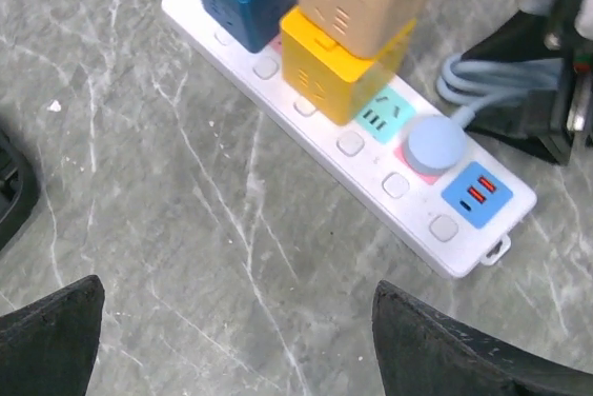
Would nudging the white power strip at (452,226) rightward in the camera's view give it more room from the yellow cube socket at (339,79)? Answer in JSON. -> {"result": "yes"}
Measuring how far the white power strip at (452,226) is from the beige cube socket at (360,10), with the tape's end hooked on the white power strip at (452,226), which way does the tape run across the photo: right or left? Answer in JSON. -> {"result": "left"}
